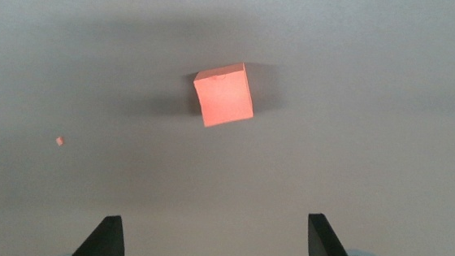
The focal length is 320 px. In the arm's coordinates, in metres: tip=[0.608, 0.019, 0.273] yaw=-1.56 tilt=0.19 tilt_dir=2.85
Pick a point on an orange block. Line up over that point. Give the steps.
Orange block: pixel (223, 87)
Where the gripper would land: (236, 100)
Gap right in the picture: about -0.016 m
Gap up in the picture: about 0.016 m
Picture right, in the arm's axes = (cos(yaw), sin(yaw)) = (cos(-1.56), sin(-1.56)) = (0.011, -1.000)
Picture up, in the arm's axes = (-sin(yaw), cos(yaw)) = (1.000, 0.011)
Move = gap right * picture right + gap up * picture up = -0.016 * (0.011, -1.000) + 0.016 * (1.000, 0.011) = (0.016, 0.016) m
New position = tip + move = (0.608, 0.019) + (0.016, 0.016) = (0.624, 0.035) m
Distance to move = sqrt(0.016^2 + 0.016^2) = 0.023 m
Lined up before moving (within 0.02 m)? 0.023 >= 0.02, so no
